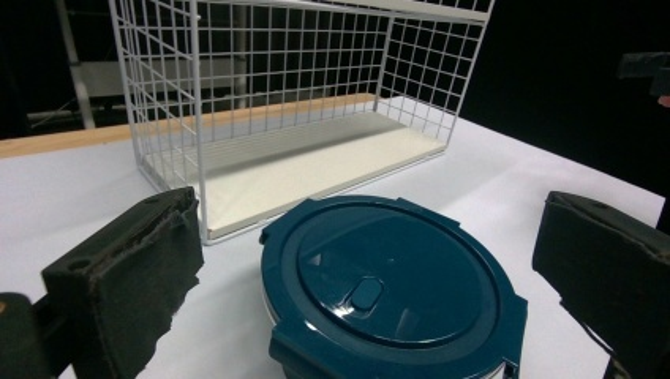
The estimated depth of the wooden strip @ (79, 138) from the camera is 16 inches.
Along the camera's viewing axis, the surface at (307, 255) is 8 inches out.
In camera coordinates, the container @ (386, 288) has a depth of 7 inches.
The nearer to the camera, of the surface at (315, 269) and the surface at (397, 210), is the surface at (315, 269).
The segment joining the surface at (397, 210) and the surface at (361, 128) has a length of 12 inches.
From the lens, the surface at (582, 190) is about 19 inches away.
